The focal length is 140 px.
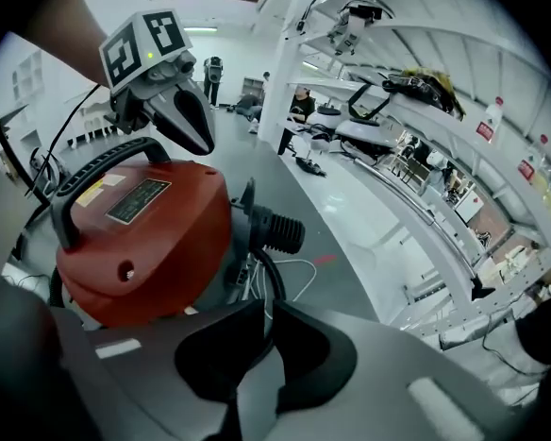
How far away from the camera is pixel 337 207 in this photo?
1.187 m

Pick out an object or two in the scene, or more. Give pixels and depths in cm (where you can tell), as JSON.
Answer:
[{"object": "thin black cord", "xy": [277, 279]}, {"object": "ribbed hose port", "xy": [274, 231], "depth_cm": 18.2}]

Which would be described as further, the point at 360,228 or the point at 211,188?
the point at 360,228

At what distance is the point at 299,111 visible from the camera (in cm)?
173.3

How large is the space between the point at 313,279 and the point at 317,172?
1.240 m

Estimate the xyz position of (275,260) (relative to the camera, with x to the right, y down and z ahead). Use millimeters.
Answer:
(-1, 163, 574)

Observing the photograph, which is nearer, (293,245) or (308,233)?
(293,245)

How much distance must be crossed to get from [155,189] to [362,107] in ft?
3.789

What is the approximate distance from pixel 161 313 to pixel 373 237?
1319mm

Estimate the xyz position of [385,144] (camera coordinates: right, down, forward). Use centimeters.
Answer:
(62.1, -43.7, 65.2)

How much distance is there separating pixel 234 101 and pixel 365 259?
488.9 centimetres

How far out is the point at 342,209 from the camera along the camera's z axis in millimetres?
1196

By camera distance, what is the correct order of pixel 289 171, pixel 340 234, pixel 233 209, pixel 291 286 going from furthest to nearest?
pixel 289 171 → pixel 340 234 → pixel 291 286 → pixel 233 209

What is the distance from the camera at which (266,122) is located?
57.00 inches

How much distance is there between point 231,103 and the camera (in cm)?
346.4

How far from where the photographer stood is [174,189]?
0.370ft

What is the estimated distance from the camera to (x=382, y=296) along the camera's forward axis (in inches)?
26.87

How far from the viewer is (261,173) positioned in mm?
1049
